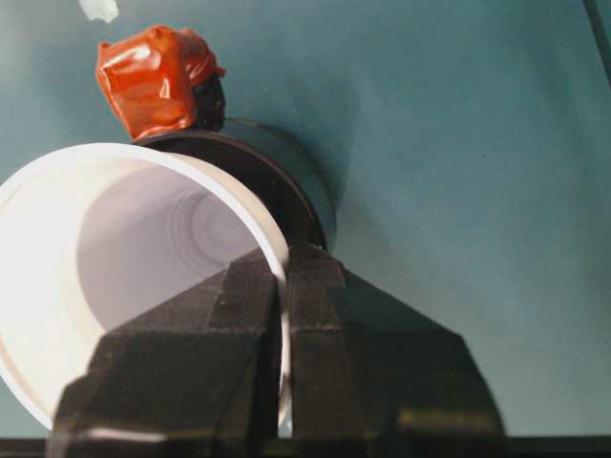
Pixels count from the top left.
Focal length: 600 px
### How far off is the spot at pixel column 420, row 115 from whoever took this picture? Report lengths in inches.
~8.2 inches

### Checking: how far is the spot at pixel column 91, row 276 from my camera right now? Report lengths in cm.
~14.9 centimeters

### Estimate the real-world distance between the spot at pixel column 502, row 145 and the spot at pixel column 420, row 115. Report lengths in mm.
~31 millimeters

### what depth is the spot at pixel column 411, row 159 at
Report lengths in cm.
~21.3 centimeters

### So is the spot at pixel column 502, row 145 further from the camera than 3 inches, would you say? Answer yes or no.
yes

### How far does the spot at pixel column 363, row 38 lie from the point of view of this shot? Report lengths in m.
~0.202 meters

